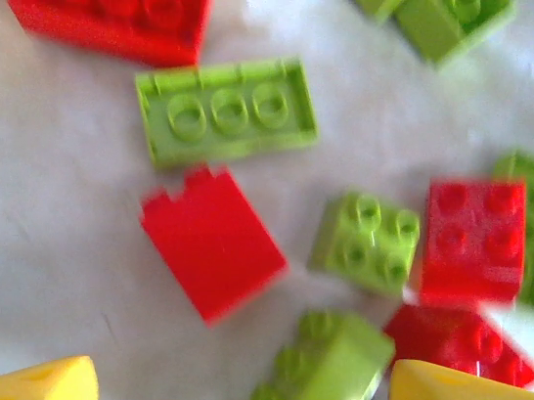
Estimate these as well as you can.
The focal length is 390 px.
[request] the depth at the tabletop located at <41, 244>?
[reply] 13.8 centimetres
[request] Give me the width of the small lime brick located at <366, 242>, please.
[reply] 3.6 centimetres
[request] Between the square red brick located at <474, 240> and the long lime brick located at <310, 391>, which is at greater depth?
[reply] the square red brick
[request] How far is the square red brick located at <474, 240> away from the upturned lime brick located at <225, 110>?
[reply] 10.4 centimetres
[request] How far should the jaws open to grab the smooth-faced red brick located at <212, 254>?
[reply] 3.1 centimetres
